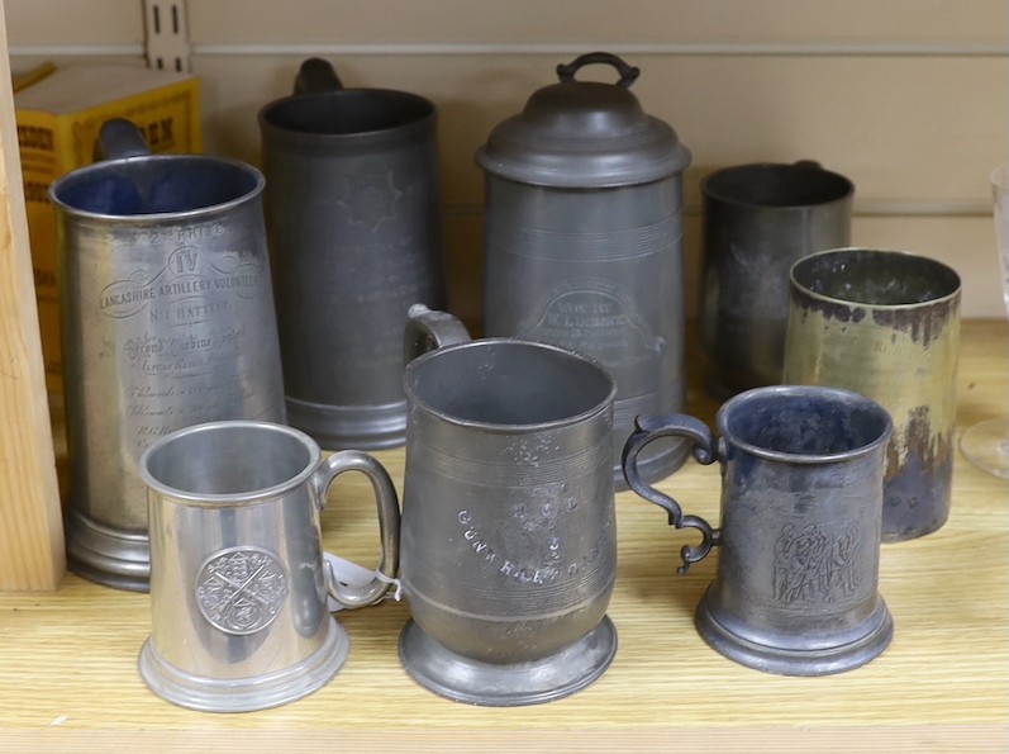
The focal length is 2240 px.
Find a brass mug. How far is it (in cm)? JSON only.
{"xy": [886, 363], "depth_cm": 100.4}
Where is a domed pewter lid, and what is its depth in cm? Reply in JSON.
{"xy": [585, 136], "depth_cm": 102.9}
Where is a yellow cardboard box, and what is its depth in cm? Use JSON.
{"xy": [72, 146], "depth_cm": 109.7}
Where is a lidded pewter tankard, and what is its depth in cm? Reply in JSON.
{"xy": [594, 238], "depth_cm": 103.6}
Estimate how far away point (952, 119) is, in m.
1.217
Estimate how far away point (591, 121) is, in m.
1.031
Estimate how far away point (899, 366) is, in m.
1.005
